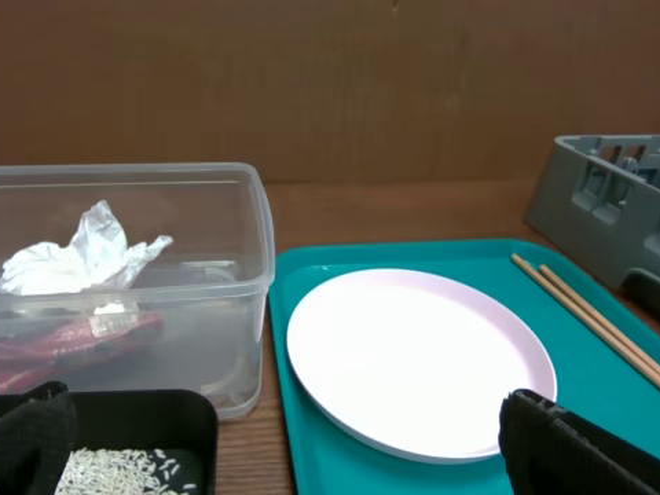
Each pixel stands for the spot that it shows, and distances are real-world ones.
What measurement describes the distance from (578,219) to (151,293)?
18.01 inches

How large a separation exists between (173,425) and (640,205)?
44.3 cm

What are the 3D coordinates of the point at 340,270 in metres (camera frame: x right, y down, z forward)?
(0.009, 0.022, 0.442)

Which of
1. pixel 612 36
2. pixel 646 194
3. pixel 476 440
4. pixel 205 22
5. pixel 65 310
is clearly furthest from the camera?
pixel 612 36

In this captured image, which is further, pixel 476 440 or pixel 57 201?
pixel 57 201

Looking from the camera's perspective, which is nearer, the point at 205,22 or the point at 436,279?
the point at 436,279

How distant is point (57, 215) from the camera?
36.7 cm

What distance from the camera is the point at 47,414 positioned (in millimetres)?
80

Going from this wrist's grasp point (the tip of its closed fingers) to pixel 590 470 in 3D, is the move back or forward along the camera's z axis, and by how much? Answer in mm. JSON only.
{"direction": "back", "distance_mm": 22}

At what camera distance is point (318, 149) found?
2.002 ft

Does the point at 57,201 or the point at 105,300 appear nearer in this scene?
the point at 105,300

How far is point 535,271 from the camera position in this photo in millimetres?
466

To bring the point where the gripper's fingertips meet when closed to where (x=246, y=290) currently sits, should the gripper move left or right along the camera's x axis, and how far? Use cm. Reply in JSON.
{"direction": "left", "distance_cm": 3.5}

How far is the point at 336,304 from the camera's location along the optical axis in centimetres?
37.6

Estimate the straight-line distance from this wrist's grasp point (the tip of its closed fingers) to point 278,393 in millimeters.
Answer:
226

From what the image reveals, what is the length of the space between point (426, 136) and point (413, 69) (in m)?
0.10

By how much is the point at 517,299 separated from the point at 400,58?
330 mm

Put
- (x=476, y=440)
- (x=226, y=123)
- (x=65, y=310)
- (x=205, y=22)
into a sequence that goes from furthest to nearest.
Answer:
1. (x=226, y=123)
2. (x=205, y=22)
3. (x=476, y=440)
4. (x=65, y=310)

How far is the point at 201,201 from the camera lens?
38.7 cm

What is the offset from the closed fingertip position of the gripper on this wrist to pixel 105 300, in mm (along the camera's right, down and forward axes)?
(-107, -7, 127)

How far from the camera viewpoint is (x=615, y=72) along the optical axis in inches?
25.23

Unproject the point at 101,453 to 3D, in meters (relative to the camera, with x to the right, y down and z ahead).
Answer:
(-0.135, 0.121, 0.250)

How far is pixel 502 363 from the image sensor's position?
343 millimetres

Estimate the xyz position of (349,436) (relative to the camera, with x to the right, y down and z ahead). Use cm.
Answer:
(1.2, 12.0, 28.4)

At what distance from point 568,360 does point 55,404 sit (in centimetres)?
37.4

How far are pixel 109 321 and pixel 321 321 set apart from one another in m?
0.17

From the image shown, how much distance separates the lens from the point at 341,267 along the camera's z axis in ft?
1.47
